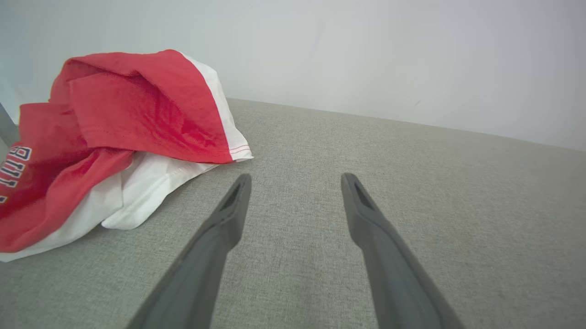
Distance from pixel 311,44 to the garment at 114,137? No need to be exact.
Around 47 centimetres
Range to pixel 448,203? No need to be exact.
Around 24 centimetres
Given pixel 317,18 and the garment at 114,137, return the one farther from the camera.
Pixel 317,18
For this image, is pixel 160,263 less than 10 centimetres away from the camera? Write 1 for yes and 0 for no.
0
